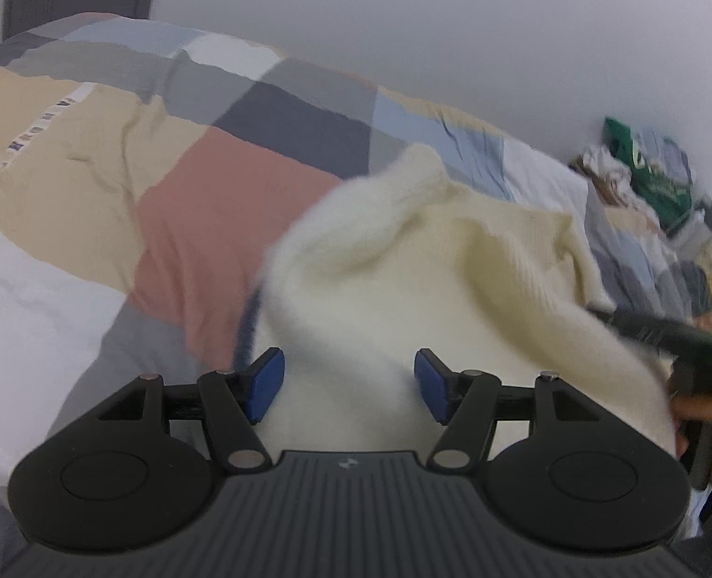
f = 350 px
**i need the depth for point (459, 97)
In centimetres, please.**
It's roughly 101.7 cm from the lens.

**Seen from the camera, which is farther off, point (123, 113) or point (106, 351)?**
That's point (123, 113).

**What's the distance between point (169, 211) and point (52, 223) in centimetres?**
I'd say 10.1 cm.

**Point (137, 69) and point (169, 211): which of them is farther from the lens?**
Looks like point (137, 69).

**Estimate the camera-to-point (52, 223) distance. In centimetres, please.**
Estimated at 18.4 cm.

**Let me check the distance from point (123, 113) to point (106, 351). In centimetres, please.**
Looks like 28.1 cm.

